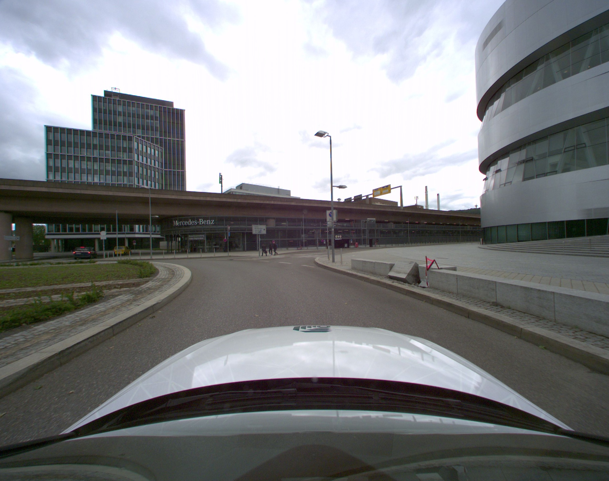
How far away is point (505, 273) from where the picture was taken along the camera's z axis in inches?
324

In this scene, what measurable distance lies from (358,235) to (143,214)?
47558 millimetres

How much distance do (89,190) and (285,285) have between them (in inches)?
1821

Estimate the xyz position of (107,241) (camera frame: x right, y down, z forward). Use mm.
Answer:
(-27236, 262, 30896)

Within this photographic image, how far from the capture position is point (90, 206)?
4016 centimetres

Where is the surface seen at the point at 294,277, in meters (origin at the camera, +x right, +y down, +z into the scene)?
(-0.62, 1.64, 9.99)

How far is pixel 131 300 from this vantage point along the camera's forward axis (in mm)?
5720

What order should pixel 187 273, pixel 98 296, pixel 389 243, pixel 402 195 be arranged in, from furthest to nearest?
pixel 402 195 → pixel 389 243 → pixel 187 273 → pixel 98 296

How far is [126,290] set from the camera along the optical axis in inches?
257

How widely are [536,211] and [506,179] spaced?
29.6 ft

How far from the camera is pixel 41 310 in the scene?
420cm

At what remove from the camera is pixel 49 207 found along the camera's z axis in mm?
37909

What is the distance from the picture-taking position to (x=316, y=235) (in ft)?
160

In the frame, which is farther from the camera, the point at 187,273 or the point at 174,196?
the point at 174,196

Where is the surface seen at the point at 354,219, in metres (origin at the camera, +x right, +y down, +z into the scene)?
(13.33, -5.70, 65.76)

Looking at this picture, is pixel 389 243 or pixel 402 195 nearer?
pixel 389 243

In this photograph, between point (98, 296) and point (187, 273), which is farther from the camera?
point (187, 273)

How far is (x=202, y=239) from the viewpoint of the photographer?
149ft

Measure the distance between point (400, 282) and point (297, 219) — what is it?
173 ft

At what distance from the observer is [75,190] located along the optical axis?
36.3m

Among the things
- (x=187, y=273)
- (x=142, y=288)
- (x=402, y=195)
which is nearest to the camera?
(x=142, y=288)

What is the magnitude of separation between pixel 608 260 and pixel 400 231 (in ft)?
193

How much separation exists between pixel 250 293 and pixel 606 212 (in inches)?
2097
